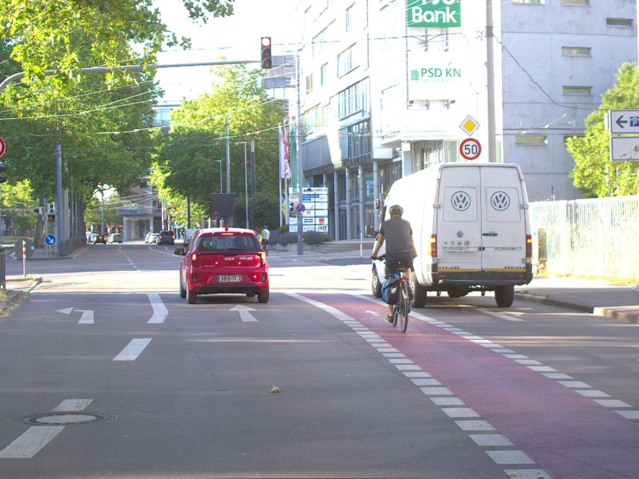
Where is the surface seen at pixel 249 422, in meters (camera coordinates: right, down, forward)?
(-0.53, 1.38, 10.36)

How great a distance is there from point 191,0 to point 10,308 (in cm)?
632

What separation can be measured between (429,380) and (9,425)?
4.44 m

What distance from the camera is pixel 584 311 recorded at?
24.0 m

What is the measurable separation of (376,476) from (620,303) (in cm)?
1703

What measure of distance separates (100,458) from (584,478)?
306 cm

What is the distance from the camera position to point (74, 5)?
2382cm

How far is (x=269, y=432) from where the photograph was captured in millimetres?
9921

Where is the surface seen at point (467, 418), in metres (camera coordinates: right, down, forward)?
(1.15, 1.39, 10.65)

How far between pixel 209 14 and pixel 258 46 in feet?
55.4

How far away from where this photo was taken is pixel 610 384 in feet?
42.9

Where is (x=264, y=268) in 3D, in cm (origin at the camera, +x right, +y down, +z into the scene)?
(-107, 55, 2647)

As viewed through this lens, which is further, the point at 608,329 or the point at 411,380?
the point at 608,329

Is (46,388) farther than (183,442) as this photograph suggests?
Yes

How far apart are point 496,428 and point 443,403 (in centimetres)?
129

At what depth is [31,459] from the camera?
28.7 ft

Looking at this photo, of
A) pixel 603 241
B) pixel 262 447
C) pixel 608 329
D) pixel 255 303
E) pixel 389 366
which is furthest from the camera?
pixel 603 241

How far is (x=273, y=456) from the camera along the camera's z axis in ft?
29.2

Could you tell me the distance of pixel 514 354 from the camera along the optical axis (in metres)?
16.0

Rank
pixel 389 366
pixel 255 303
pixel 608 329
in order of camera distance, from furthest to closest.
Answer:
pixel 255 303 > pixel 608 329 > pixel 389 366

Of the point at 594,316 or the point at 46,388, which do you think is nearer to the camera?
the point at 46,388

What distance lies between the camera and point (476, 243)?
78.8ft

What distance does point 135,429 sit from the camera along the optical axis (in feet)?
33.2
